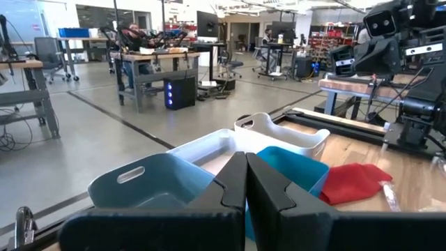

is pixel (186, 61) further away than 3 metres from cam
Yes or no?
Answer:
yes
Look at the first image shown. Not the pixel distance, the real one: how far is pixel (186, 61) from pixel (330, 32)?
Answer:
3.66 metres
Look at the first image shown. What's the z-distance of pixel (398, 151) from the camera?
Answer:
0.61 metres
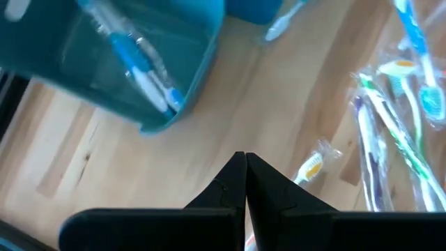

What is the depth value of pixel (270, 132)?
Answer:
0.25 metres
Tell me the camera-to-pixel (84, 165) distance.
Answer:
0.27 metres
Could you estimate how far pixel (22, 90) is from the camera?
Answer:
0.28 metres
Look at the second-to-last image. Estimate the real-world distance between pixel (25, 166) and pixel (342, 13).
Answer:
6.28 metres
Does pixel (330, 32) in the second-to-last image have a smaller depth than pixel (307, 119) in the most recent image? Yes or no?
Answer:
no
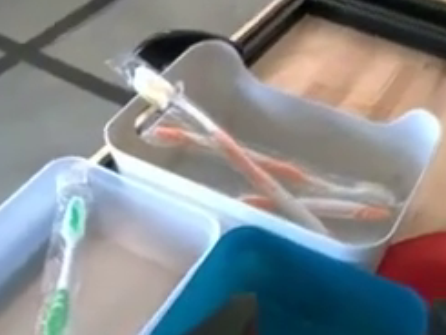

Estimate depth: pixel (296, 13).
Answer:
0.62 metres
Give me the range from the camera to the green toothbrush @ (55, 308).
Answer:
0.36 metres
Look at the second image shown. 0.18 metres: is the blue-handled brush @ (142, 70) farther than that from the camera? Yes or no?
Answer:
yes
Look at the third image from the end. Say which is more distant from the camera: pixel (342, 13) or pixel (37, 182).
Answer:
pixel (342, 13)
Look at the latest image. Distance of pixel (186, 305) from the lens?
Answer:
0.32 metres
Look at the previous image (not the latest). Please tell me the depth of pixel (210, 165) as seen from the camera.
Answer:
0.26 metres
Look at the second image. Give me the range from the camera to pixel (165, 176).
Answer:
0.26 metres
